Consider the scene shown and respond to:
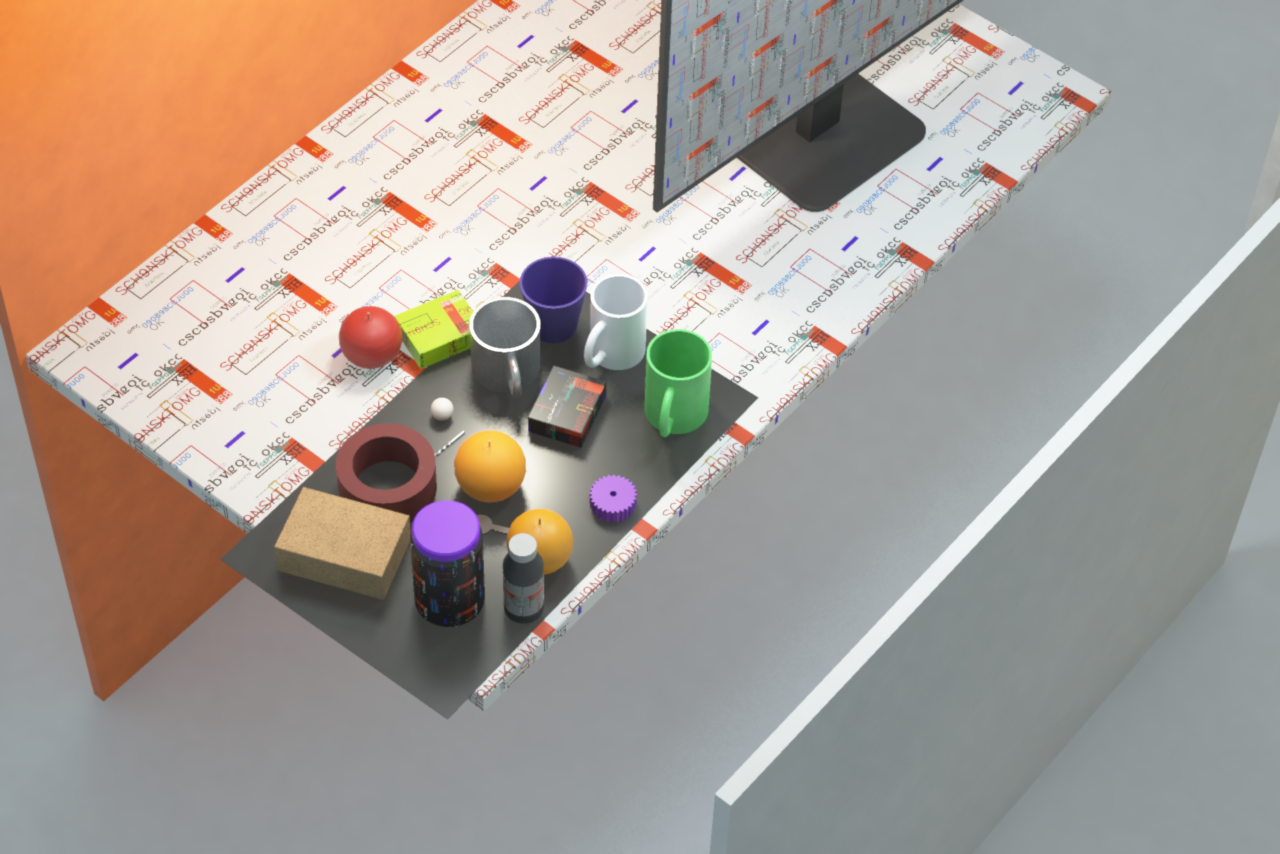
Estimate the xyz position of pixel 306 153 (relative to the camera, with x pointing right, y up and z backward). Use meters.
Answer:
(-0.424, 0.348, -3.474)

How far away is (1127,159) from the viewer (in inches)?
179.53

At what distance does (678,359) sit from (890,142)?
1.587 ft

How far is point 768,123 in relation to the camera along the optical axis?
3.362 meters

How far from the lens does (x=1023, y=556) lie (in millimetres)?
3104

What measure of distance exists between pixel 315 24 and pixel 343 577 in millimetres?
743

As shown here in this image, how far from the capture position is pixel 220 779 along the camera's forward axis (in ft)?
12.469

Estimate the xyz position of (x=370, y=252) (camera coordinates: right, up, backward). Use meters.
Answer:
(-0.333, 0.216, -3.376)

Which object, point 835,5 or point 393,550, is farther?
point 835,5

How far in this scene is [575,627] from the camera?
396.8 cm

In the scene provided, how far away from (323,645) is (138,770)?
321 millimetres

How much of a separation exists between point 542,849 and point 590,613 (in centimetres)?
39.3

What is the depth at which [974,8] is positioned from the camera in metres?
4.770

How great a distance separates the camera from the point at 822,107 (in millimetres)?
3460

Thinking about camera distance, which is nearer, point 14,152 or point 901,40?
point 14,152

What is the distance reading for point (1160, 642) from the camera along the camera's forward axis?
3977 millimetres
